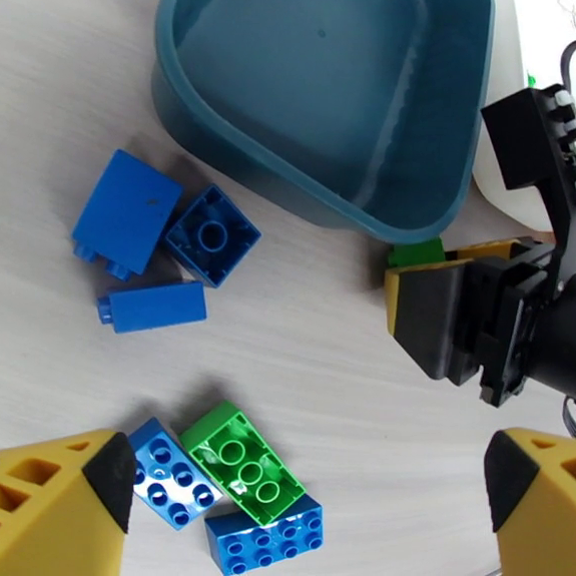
Input: Which of these two is farther away from the gripper's fingertips: the teal container seen at <329, 86> or the blue brick seen at <123, 219>?
Output: the teal container
Input: Looking at this image, is the blue brick seen at <123, 219> placed to the right or the left of the green brick seen at <226, 446>?
Output: left
Input: If the robot picked up the green brick seen at <226, 446>, which way would it have to carry it in the image to reach the teal container seen at <329, 86>, down or up?
Output: up
